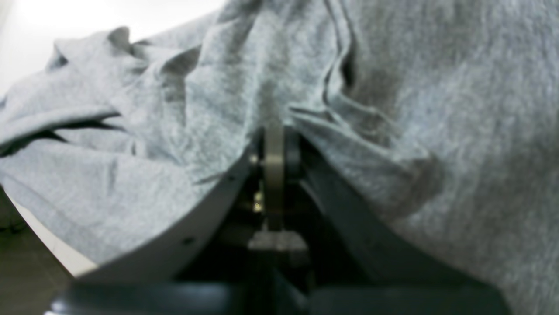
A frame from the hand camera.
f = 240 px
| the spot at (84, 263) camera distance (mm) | 185 |
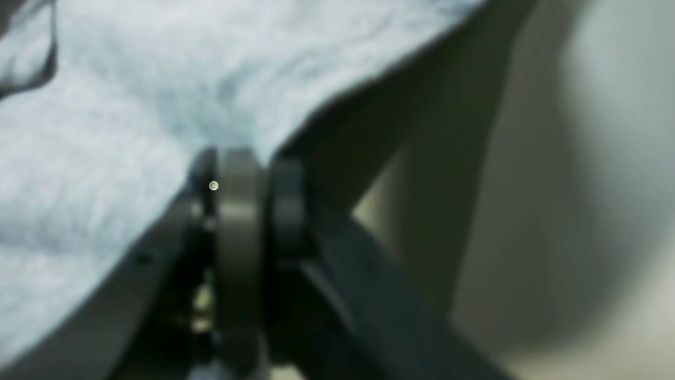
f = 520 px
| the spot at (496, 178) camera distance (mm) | 173 |
